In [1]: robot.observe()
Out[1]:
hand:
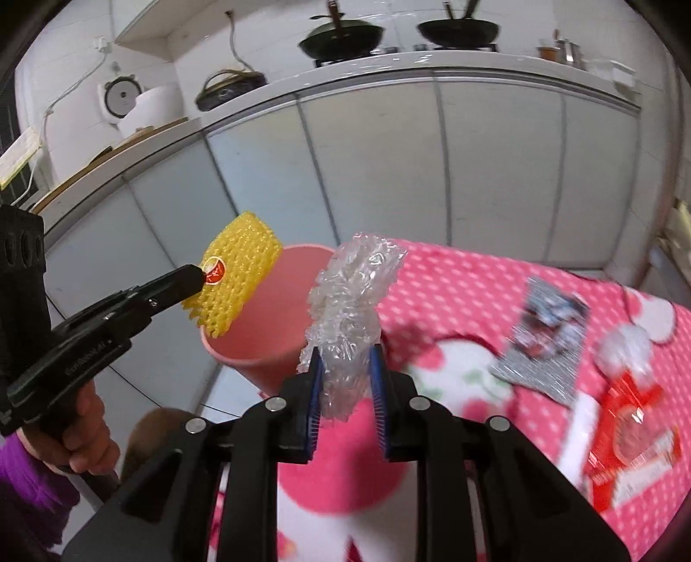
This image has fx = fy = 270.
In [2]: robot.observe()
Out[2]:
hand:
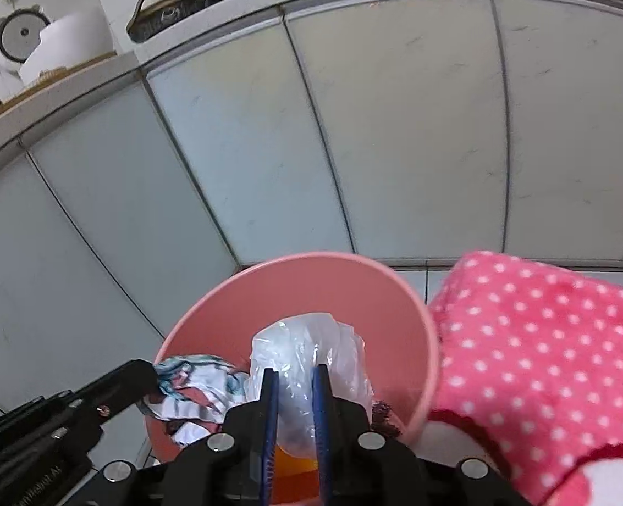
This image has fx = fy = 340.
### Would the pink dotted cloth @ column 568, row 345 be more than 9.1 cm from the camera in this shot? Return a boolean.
true

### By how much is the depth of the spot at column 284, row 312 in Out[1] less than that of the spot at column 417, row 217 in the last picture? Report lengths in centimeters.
30.2 cm

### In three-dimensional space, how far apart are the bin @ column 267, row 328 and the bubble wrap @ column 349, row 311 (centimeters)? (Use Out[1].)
about 36.1 cm

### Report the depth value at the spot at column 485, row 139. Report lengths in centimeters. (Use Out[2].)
about 60.3 cm

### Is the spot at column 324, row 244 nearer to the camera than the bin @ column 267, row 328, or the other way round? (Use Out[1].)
the bin @ column 267, row 328

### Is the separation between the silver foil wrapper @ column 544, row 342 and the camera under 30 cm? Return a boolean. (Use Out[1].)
true

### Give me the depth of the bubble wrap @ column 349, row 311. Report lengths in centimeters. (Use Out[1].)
about 13.2 cm

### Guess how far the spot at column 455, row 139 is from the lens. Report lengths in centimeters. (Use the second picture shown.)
about 62.6 cm

